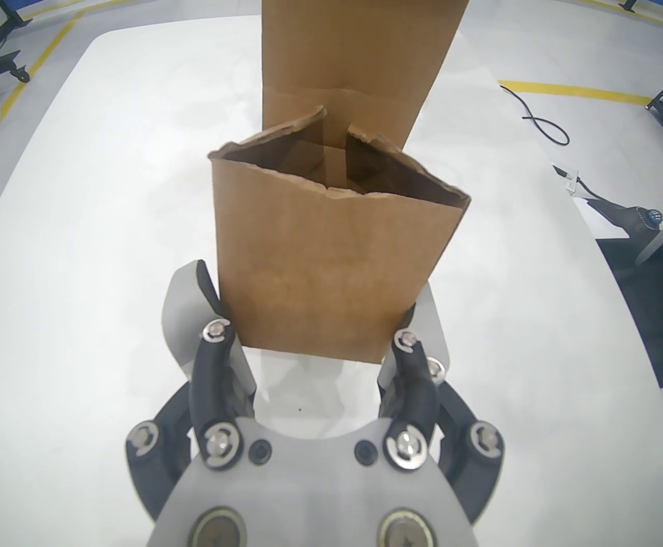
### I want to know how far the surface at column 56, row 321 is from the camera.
It's about 17.7 centimetres away.

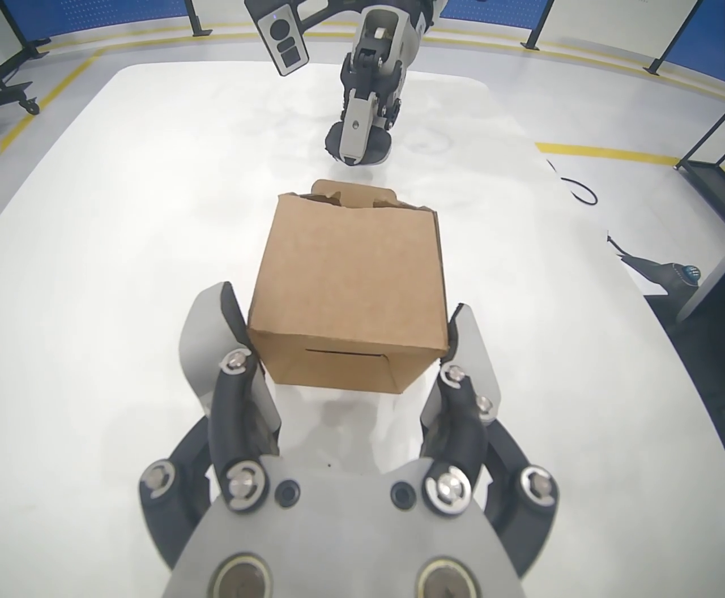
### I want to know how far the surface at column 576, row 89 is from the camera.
It's about 186.7 centimetres away.

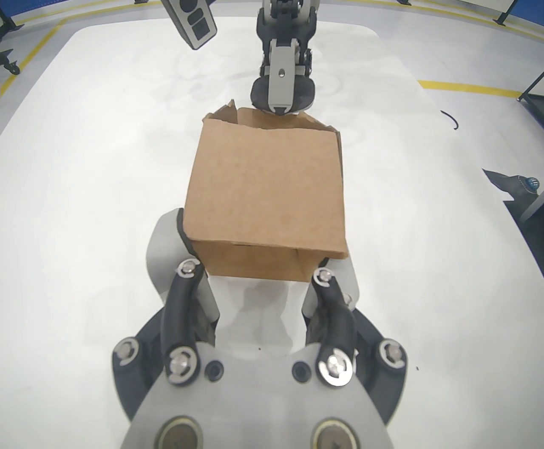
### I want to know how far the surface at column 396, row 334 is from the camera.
It's about 14.6 centimetres away.

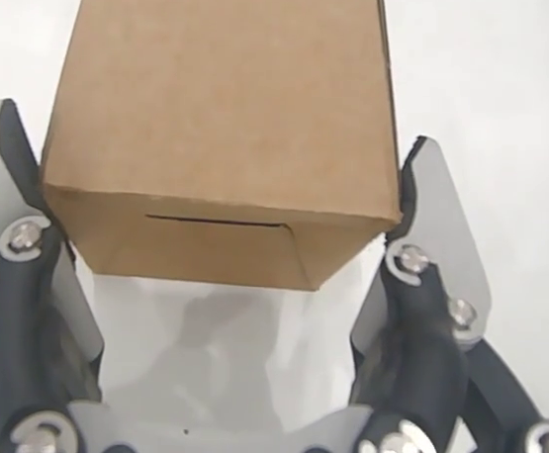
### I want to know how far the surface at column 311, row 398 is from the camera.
It's about 16.7 centimetres away.

